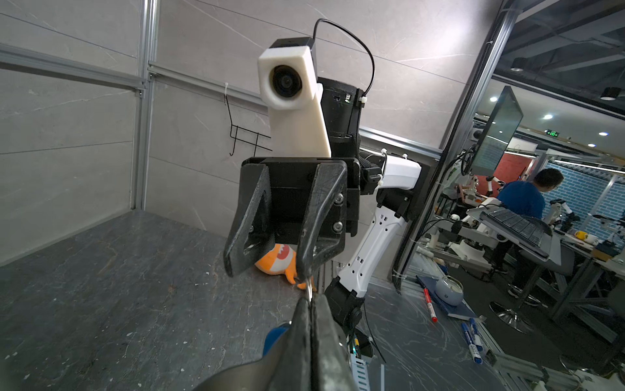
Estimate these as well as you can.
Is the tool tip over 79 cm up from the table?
No.

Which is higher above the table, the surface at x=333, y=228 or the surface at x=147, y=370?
surface at x=333, y=228

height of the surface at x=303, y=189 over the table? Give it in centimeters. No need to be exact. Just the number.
41

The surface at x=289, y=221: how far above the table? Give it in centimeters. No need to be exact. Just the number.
38

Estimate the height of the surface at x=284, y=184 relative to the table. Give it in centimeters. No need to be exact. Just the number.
41

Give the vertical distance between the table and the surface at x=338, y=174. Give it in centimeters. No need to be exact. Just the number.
43

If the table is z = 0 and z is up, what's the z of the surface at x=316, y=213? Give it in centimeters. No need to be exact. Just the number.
42

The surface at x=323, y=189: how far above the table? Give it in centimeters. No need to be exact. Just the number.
43

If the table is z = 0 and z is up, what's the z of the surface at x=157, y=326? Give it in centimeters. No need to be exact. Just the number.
0

